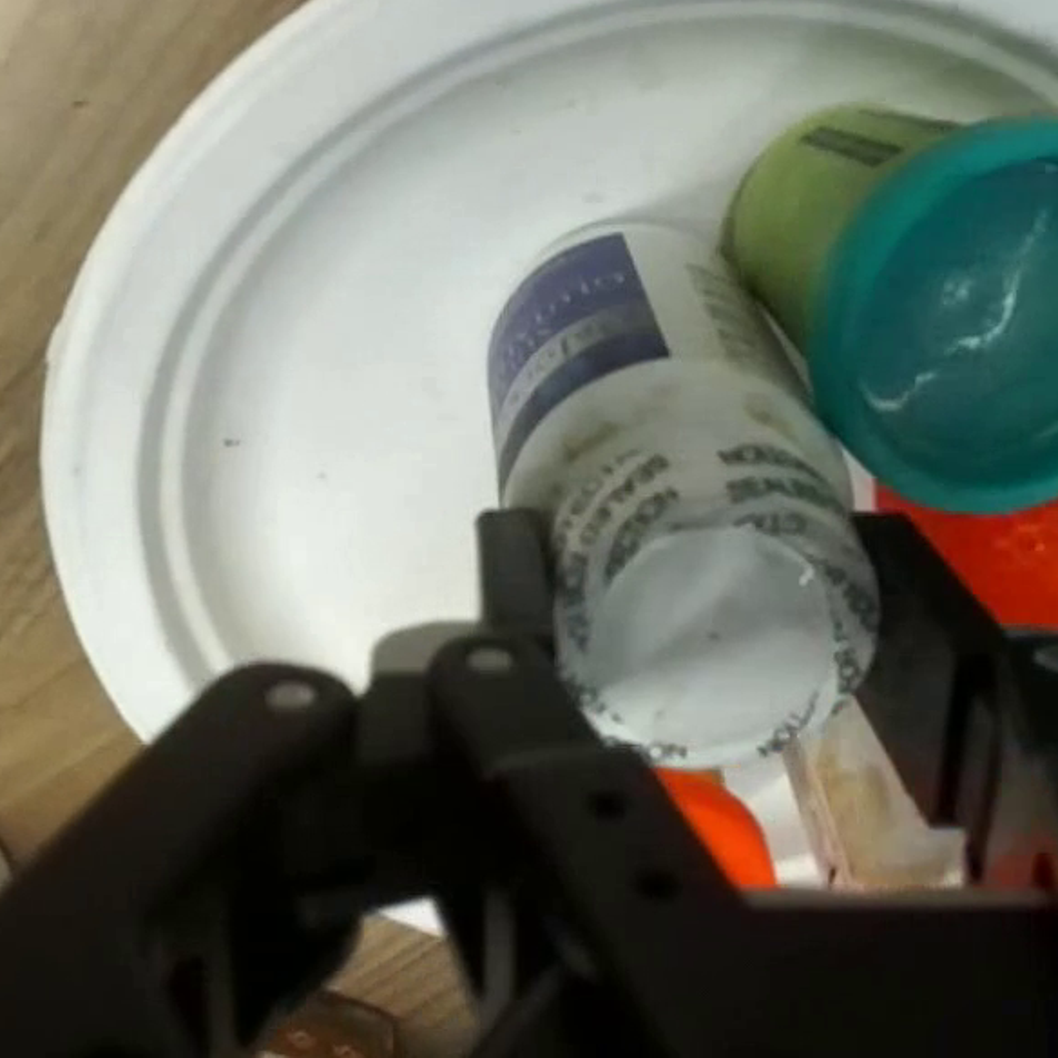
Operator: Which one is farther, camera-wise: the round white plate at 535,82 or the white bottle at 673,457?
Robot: It would be the round white plate.
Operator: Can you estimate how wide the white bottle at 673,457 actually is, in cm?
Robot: Somewhere near 3.6 centimetres.
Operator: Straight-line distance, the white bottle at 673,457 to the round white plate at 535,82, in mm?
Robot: Roughly 76 millimetres.
